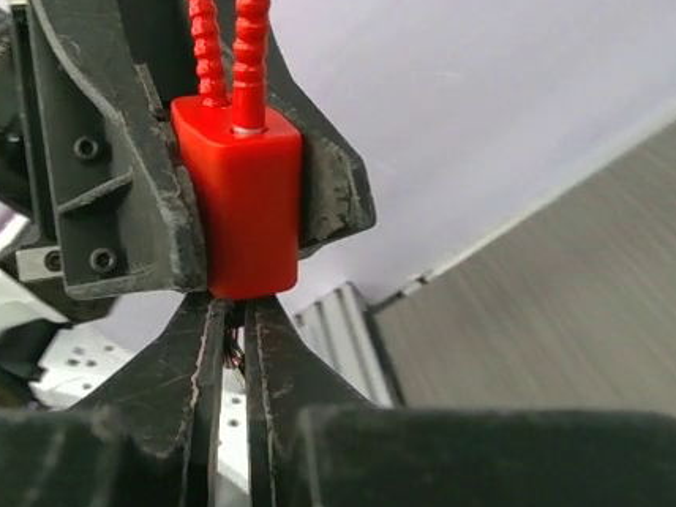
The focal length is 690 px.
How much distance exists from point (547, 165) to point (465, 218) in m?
0.107

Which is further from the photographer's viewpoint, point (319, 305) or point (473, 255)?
point (319, 305)

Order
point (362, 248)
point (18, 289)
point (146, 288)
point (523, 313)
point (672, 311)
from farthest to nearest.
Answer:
point (362, 248)
point (523, 313)
point (672, 311)
point (18, 289)
point (146, 288)

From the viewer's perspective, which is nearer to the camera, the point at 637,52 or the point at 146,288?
the point at 146,288

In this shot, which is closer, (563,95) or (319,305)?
(563,95)

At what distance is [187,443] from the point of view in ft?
0.201

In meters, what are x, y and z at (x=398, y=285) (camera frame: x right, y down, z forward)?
(0.070, 0.038, 0.851)

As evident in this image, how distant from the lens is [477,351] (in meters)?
0.660

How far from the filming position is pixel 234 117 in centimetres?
11.6

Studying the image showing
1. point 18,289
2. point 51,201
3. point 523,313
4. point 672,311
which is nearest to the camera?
point 51,201

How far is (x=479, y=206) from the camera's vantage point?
810 millimetres

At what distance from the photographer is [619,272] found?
24.68 inches

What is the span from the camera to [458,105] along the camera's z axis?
73.3cm

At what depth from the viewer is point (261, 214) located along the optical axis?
11.8 centimetres

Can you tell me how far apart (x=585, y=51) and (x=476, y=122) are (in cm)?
12.7

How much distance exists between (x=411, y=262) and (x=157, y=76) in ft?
2.194

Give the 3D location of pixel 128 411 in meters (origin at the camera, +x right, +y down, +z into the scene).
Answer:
(-0.025, 0.019, 0.079)

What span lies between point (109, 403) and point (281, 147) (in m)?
0.053

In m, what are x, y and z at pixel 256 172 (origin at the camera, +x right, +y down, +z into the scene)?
(-0.014, -0.014, 0.115)

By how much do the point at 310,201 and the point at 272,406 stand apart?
4.9 centimetres

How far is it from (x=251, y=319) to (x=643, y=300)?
544 mm

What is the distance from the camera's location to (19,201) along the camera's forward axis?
0.905 ft

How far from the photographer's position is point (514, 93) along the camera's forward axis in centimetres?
73.8
